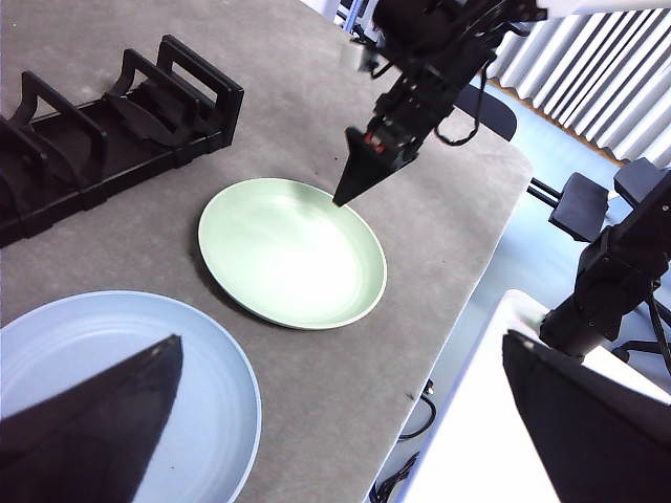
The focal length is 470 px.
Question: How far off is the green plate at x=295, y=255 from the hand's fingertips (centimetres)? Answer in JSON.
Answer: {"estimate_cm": 38.4}

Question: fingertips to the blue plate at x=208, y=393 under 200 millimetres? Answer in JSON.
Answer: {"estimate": false}

